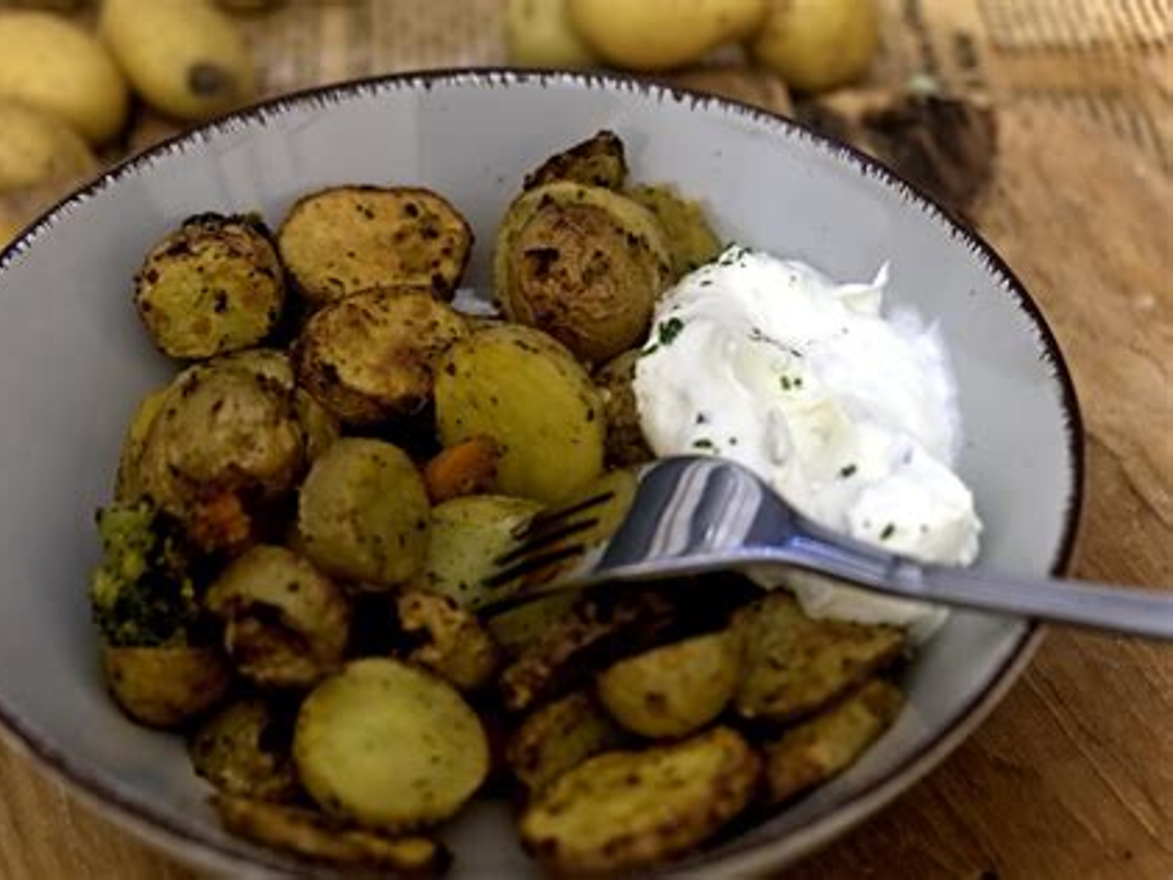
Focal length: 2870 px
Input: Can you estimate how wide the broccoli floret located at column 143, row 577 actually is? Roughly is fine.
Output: Approx. 2 centimetres.
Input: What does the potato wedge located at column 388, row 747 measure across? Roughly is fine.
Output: Approx. 3 centimetres.
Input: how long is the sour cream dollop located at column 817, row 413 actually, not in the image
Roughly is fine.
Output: Approx. 8 centimetres.
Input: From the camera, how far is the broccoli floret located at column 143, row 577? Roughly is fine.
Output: Approx. 53 centimetres.
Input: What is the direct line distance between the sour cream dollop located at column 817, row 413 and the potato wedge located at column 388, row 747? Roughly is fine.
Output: Approx. 11 centimetres.
